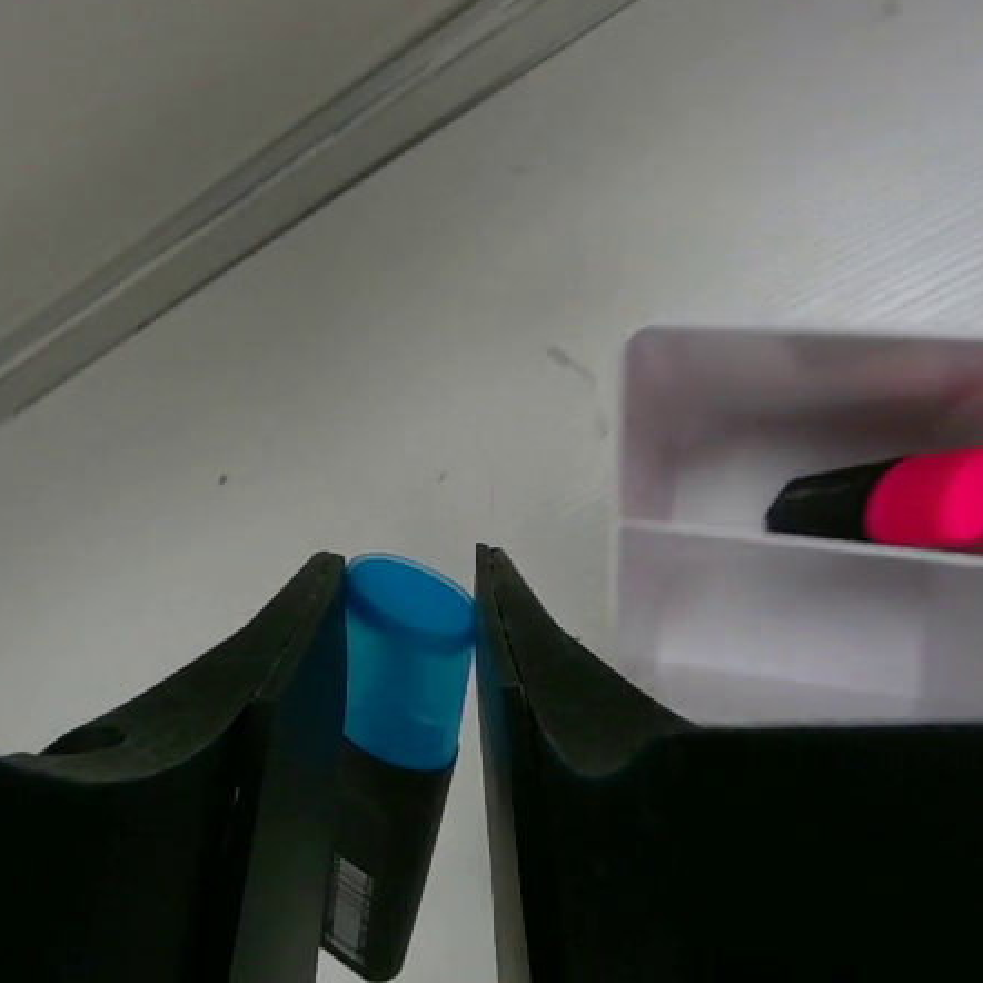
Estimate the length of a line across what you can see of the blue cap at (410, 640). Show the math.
Actual size ~ 3.6 cm
Edges: (408, 768), (412, 561)
Size in pixels = sqrt((412 - 408)**2 + (768 - 561)**2) = 207 px
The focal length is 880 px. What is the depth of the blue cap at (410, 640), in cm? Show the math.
Distance = focal length * actual size / size in pixels = 880 * 3.6 / 207 = 15.3 cm
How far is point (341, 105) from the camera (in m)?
0.409
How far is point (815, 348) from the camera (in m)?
0.197
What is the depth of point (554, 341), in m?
0.355
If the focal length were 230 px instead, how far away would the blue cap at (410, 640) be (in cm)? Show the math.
Distance = focal length * actual size / size in pixels = 230 * 3.6 / 207 = 4.0 cm
